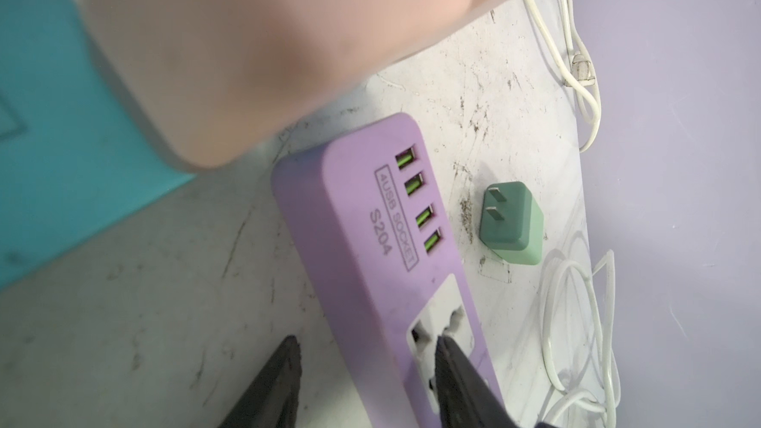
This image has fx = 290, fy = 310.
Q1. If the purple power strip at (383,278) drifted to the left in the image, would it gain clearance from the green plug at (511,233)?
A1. Yes.

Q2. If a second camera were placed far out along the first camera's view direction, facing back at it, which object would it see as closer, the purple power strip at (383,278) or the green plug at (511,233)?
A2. The green plug.

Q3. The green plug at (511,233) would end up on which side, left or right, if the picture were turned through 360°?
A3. Right.

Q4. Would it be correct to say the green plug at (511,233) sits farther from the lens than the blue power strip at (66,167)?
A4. Yes.

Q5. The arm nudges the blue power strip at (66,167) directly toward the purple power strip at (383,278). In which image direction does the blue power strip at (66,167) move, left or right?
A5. Right.

